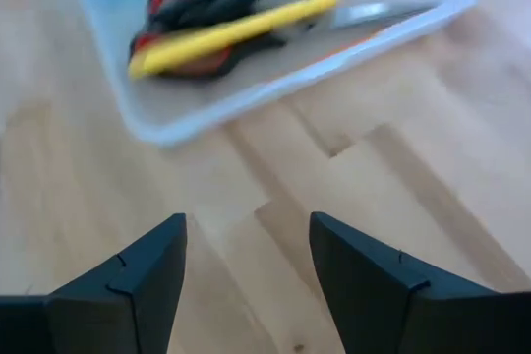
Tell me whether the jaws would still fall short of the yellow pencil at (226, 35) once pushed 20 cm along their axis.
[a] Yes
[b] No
b
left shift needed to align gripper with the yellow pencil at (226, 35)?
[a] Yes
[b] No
a
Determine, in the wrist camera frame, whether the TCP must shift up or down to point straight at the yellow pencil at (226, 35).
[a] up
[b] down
a
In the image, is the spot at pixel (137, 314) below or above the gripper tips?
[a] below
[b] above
a
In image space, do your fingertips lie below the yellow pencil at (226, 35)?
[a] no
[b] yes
b
